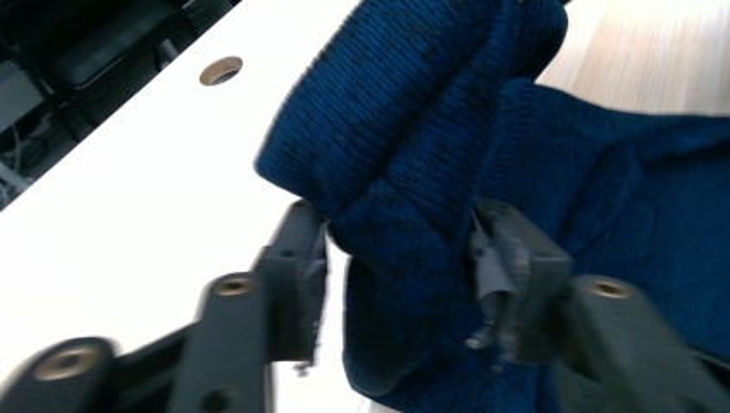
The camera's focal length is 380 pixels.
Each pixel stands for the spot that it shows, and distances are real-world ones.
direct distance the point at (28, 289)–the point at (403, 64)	34 cm
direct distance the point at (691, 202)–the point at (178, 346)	25 cm
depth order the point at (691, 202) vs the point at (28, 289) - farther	The point at (28, 289)
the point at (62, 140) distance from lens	152 cm
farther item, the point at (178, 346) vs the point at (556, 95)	The point at (556, 95)
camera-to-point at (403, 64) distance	8 cm
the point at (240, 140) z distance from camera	32 cm
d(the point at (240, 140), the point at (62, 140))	167 cm
